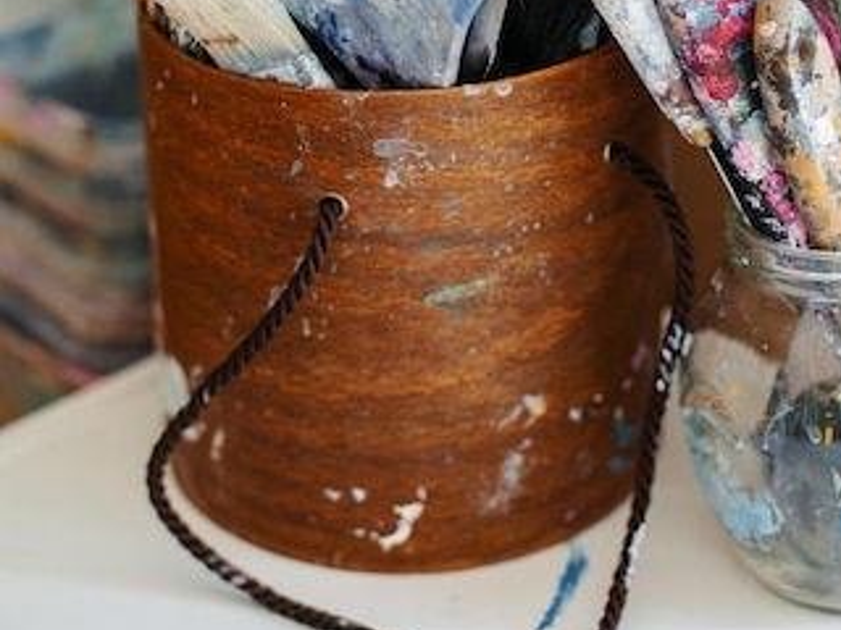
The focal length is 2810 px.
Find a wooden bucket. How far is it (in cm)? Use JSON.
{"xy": [408, 305], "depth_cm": 82.4}
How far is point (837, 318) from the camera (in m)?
0.80
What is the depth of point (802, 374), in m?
0.81
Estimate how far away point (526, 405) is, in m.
0.85
